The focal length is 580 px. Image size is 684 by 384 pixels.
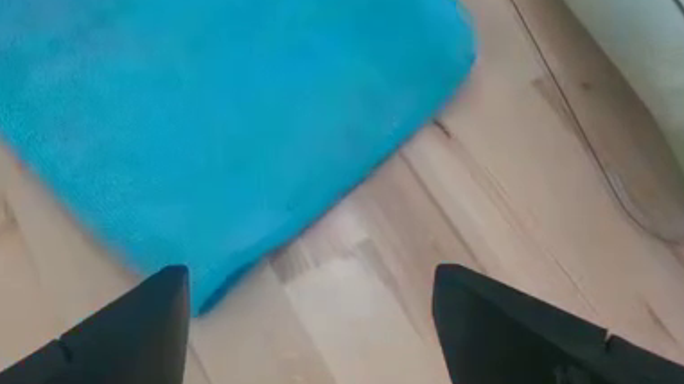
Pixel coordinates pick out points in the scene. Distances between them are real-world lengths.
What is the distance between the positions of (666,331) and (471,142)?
4.40 inches

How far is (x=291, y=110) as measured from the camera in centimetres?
27.1

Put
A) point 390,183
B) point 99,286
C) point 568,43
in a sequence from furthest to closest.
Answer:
point 568,43 > point 390,183 > point 99,286

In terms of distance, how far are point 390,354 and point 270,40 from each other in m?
0.155

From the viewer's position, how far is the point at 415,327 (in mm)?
248

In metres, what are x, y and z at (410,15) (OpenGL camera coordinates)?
(0.033, 0.088, -0.297)

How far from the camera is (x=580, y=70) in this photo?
303mm

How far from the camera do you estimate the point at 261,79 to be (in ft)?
0.898

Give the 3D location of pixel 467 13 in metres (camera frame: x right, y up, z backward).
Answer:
(0.063, 0.091, -0.308)

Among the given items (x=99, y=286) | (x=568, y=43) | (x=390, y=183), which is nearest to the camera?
(x=99, y=286)

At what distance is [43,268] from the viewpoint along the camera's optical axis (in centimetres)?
23.2

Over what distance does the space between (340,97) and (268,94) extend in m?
0.034

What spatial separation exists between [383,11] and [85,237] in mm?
179

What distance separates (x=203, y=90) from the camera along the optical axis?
0.267 meters

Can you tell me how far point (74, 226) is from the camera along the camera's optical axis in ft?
0.786

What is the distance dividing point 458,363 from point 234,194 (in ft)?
0.552

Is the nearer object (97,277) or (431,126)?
(97,277)

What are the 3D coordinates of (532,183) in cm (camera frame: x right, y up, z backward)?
(8.5, 0.4, -27.9)

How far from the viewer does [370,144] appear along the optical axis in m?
0.272

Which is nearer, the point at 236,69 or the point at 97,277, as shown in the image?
the point at 97,277

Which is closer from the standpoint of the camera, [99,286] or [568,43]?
[99,286]

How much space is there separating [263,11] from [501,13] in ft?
0.402

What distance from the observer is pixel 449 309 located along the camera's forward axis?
0.341ft
